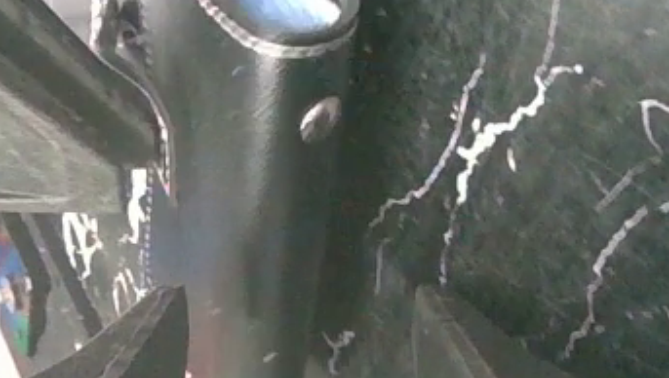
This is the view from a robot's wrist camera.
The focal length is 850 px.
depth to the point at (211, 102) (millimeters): 146
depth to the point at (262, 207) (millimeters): 146
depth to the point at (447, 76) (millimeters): 138
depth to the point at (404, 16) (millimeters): 143
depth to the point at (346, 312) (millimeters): 179
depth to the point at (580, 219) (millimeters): 123
